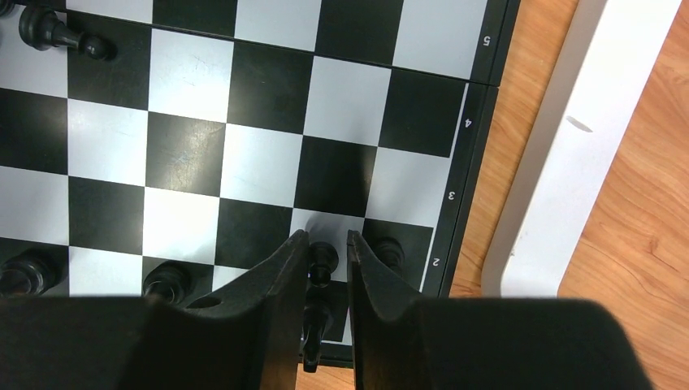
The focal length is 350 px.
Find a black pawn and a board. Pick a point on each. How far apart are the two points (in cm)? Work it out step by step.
Black pawn: pixel (323, 253), depth ≈ 15.2 cm
Board: pixel (276, 117), depth ≈ 14.3 cm
Difference across the image ≈ 6.0 cm
Depth difference = 15.2 − 14.3 = 0.9 cm
Total distance = √(difference across the image² + depth difference²) = √(6.0² + 0.9²) = 6.1 cm
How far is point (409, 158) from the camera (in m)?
0.150
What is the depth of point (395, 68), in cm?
14.2
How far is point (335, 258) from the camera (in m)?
0.155
